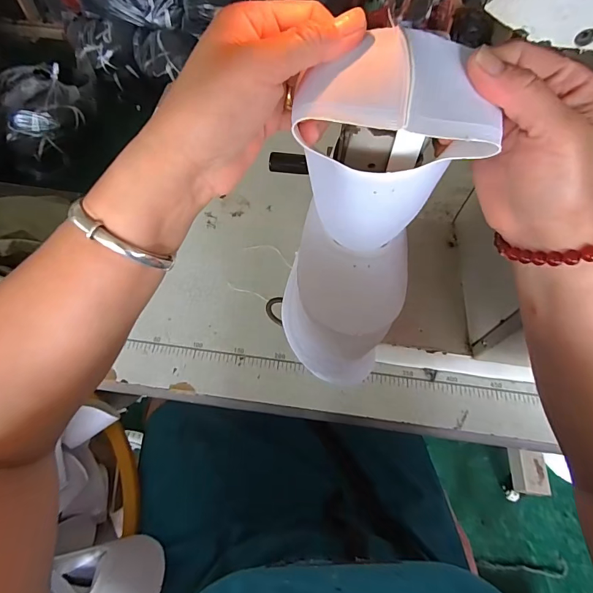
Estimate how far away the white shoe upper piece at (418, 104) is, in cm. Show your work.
Endpoints: (321, 222), (498, 109)
Actual size ≈ 11.9 cm
Apparent size = sqrt((498 - 321)^2 + (222 - 109)^2) = 210 px
Focal length ≈ 390 px
Depth = focal length * actual size / apparent size = 390 * 11.9 / 210 = 22.1 cm
